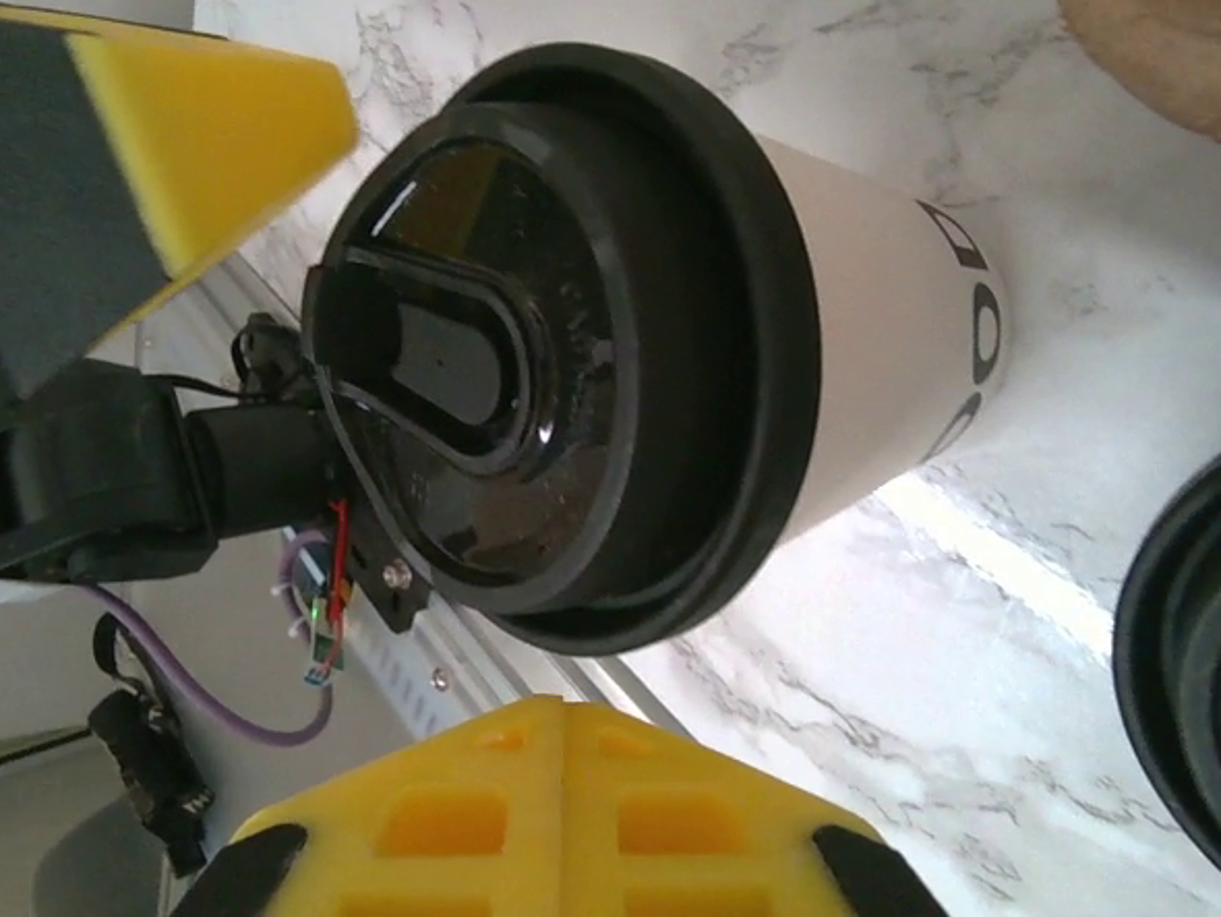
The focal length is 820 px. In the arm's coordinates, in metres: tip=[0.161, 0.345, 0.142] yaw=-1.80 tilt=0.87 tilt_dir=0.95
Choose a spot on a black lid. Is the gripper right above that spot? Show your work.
Black lid: at (543, 352)
Where the gripper would land: (1003, 538)
Offset right in the picture ~ -0.014 m
Offset up in the picture ~ 0.043 m
Picture right, in the arm's axes = (cos(yaw), sin(yaw)) = (cos(-1.80), sin(-1.80)) = (-0.227, -0.974)
Picture up, in the arm's axes = (-sin(yaw), cos(yaw)) = (0.974, -0.227)
Move = offset right * picture right + offset up * picture up = -0.014 * (-0.227, -0.974) + 0.043 * (0.974, -0.227) = (0.045, 0.004) m
Goal = tip + move = (0.161, 0.345) + (0.045, 0.004) = (0.206, 0.349) m
Length of the move = sqrt(0.045**2 + 0.004**2) = 0.045 m
Lined up (within 0.02 m)? 0.045 >= 0.02, so no
